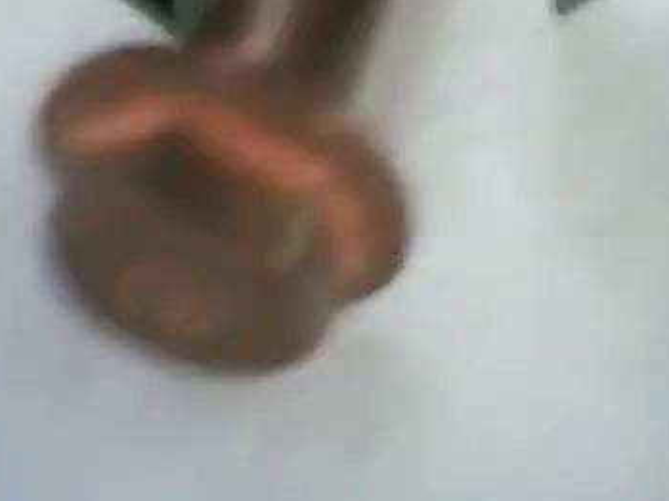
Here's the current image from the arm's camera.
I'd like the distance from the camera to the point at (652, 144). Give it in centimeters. 14.0cm
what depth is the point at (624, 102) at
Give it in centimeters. 13.6cm
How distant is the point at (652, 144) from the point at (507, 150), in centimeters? 2.2cm
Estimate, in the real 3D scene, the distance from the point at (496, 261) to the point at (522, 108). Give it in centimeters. 2.9cm
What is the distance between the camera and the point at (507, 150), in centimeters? 14.0cm
